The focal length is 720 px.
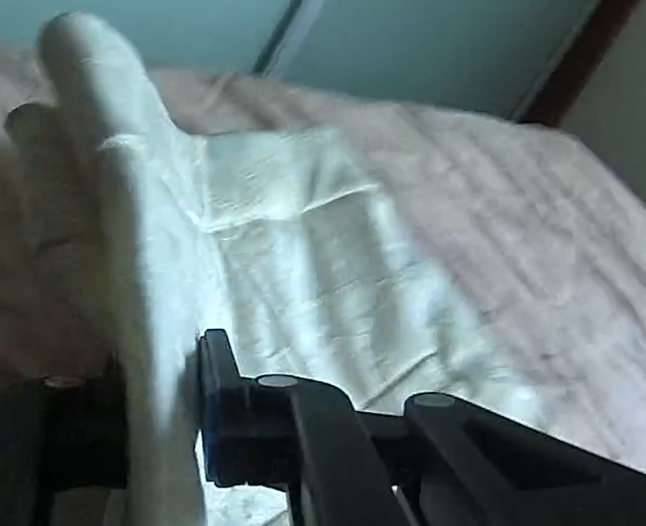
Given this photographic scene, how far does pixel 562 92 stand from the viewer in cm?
142.2

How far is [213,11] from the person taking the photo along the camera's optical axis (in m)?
0.752

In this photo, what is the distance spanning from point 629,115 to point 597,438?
1.232 m

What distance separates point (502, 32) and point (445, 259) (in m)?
0.984

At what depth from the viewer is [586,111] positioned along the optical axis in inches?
55.76

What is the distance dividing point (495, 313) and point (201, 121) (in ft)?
0.487

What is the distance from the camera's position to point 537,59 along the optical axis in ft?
4.368

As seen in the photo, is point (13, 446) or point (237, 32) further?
point (237, 32)

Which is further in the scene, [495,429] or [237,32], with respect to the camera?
[237,32]

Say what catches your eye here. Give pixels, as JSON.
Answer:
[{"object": "raised towel", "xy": [149, 226]}]

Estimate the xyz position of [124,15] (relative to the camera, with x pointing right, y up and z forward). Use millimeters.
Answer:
(-196, 250, 682)

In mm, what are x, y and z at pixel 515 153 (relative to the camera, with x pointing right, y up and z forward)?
(135, 72, 486)

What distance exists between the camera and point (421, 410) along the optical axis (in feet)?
0.308

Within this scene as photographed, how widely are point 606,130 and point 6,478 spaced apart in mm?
1486

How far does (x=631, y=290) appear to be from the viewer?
0.437m

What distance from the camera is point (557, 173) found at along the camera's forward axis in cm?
51.8

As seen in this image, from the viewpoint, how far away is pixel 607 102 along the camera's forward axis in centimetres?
138.5

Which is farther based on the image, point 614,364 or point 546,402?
point 614,364
